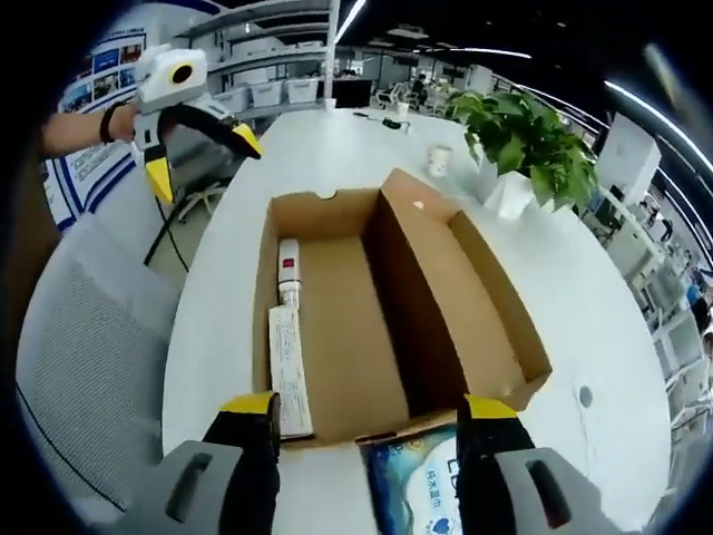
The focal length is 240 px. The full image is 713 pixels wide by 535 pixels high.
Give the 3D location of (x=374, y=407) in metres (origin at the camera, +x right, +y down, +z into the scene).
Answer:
(0.007, 0.122, 0.217)

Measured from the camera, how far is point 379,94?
3707 mm

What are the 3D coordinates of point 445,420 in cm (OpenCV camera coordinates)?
(5.4, 9.4, 14.0)

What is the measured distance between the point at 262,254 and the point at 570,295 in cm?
54.8

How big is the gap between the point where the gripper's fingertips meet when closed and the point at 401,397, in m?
0.118

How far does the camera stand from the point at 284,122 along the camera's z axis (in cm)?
87.9

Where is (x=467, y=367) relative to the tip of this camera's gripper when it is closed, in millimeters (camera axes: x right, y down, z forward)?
(68, 9, 41)

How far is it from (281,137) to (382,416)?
0.903 metres

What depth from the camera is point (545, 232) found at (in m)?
0.488

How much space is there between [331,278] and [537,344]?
0.284 meters

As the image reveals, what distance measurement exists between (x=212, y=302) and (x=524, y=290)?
1.609ft

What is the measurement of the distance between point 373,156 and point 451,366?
2.037ft

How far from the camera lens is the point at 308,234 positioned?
1.104ft

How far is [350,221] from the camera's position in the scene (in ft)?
1.116

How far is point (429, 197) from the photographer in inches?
13.60

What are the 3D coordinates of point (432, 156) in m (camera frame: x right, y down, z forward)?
(0.167, -0.338, 0.526)

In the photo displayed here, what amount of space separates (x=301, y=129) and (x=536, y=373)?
1043 millimetres

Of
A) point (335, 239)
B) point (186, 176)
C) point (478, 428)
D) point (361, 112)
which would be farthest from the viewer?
point (186, 176)

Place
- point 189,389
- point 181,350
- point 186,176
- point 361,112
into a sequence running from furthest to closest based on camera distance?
point 186,176 > point 361,112 > point 181,350 > point 189,389

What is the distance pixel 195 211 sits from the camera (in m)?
1.582

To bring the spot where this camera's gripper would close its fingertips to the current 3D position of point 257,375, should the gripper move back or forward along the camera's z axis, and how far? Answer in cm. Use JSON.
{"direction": "forward", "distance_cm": 2.8}

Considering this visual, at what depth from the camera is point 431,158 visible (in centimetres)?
53.3

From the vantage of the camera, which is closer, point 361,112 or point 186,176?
point 361,112

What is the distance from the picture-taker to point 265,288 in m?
0.220

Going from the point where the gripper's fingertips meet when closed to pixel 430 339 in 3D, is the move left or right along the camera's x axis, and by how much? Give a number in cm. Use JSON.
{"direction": "right", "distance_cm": 4.6}

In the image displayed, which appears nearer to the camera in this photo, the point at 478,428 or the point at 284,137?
the point at 478,428

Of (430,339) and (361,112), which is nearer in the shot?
(430,339)
